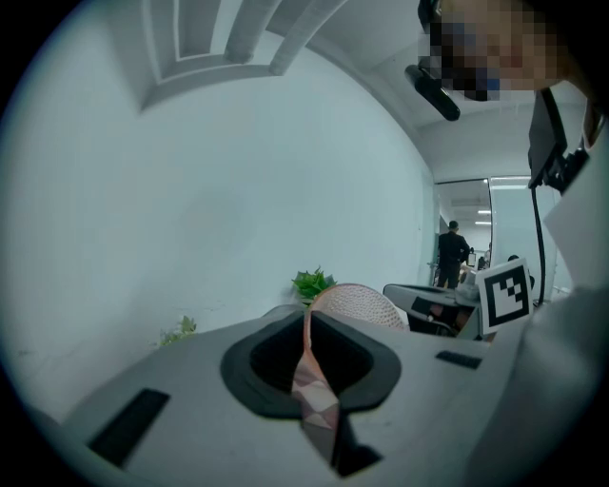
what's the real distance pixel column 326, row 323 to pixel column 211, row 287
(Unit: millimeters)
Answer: approx. 494 mm
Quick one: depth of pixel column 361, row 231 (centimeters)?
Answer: approx. 78.4 cm
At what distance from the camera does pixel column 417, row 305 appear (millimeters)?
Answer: approx. 145 mm
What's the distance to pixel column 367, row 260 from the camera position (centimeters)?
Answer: approx. 83.9 cm
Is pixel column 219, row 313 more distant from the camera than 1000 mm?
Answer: no
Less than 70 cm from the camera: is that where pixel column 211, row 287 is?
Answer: yes
